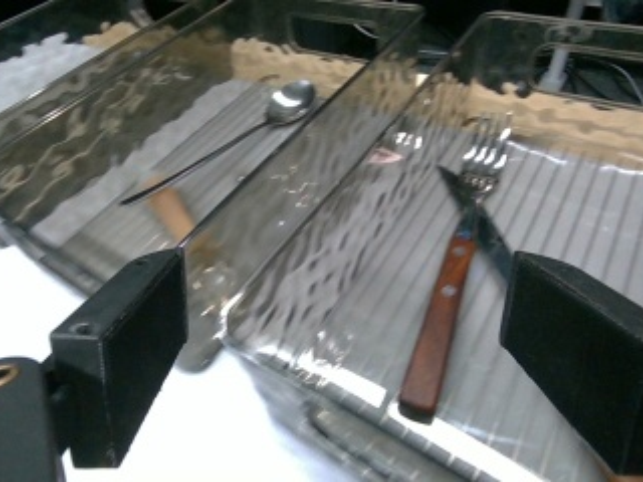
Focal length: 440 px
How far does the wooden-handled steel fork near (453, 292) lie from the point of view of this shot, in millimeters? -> The wooden-handled steel fork near (453, 292) sits about 221 mm away.
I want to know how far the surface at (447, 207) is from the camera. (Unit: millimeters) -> It's roughly 270 mm from the lens.
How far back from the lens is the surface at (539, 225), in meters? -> I'd say 0.253 m.
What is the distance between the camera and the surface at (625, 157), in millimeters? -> The camera is 279 mm from the surface at (625, 157).
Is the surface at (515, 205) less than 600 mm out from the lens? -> Yes.
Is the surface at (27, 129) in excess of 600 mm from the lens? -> No.
